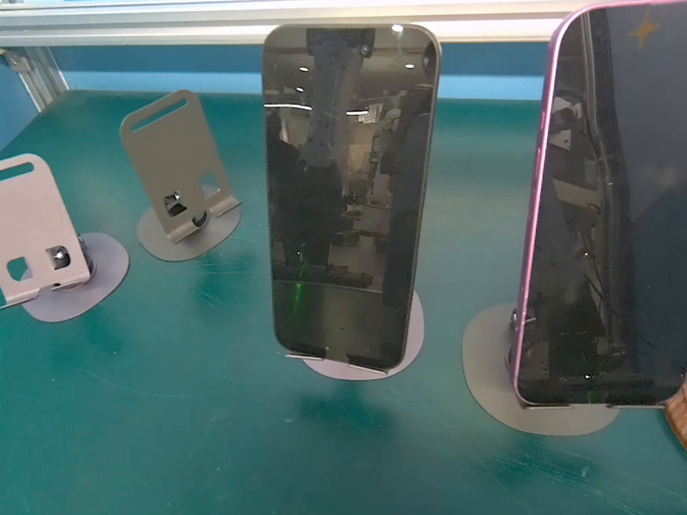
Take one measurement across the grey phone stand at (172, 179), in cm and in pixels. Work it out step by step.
True span ≈ 10.8 cm
Endpoints: (144, 107), (201, 254)
Span in the image = √((201 − 144)² + (254 − 107)²) = 158 px
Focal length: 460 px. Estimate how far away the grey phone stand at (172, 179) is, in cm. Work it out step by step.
Depth = focal length × true span / span in the image = 460 × 10.8 / 158 = 31.4 cm
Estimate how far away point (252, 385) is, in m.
0.28
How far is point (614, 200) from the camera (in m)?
0.17
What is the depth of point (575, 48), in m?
0.16
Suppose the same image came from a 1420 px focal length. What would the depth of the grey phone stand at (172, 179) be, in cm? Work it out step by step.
Depth = focal length × true span / span in the image = 1420 × 10.8 / 158 = 97.1 cm
